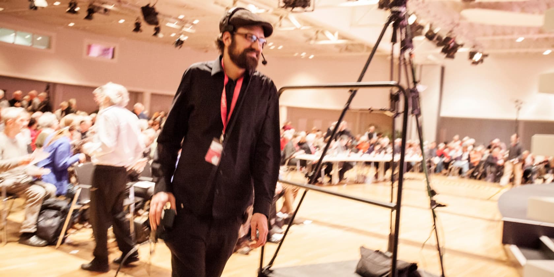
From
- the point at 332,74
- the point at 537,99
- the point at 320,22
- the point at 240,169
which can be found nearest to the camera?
the point at 240,169

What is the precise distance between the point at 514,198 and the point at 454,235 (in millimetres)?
1213

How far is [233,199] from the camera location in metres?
1.66

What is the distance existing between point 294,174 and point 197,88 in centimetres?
943

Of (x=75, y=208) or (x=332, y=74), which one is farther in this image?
(x=332, y=74)

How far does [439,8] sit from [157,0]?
670 centimetres

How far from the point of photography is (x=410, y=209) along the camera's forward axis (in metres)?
7.54

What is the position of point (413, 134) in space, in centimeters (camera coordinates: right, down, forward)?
(510, -17, 1658)

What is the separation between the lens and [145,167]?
5.30 m

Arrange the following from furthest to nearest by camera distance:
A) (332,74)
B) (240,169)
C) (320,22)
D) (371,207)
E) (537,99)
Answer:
(332,74)
(537,99)
(320,22)
(371,207)
(240,169)

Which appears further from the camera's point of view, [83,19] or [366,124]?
[366,124]

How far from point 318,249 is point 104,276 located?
221cm

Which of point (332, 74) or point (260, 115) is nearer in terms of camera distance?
point (260, 115)

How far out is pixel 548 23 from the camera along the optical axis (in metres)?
2.04

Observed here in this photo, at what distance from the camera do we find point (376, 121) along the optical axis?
17984mm

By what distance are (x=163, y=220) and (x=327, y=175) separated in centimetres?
880

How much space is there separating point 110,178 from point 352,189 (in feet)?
22.4

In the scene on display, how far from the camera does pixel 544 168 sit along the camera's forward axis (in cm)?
1312

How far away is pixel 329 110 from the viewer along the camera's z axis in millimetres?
18281

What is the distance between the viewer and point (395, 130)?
122 inches

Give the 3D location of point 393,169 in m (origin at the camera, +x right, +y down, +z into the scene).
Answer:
(0.77, 0.21, 2.93)

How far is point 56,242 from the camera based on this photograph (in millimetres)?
4379

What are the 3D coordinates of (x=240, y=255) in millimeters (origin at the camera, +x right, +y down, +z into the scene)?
(-363, 1173, 4449)
